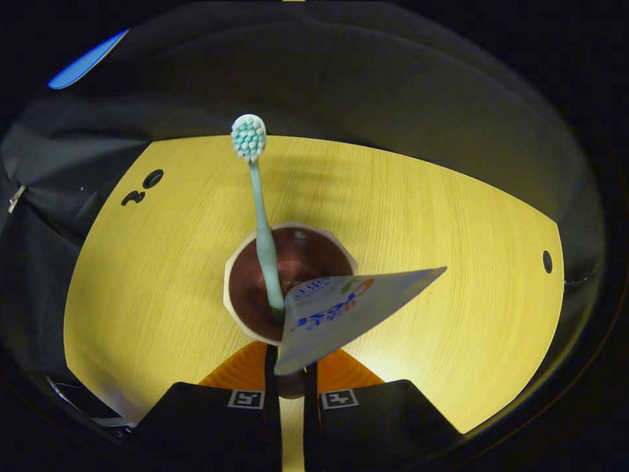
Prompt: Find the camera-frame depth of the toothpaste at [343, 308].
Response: 7.8 cm

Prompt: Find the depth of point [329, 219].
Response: 28.0 cm

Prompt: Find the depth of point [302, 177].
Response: 31.2 cm

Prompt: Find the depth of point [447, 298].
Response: 22.8 cm

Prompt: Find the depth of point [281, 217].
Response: 28.4 cm

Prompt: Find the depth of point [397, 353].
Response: 20.3 cm

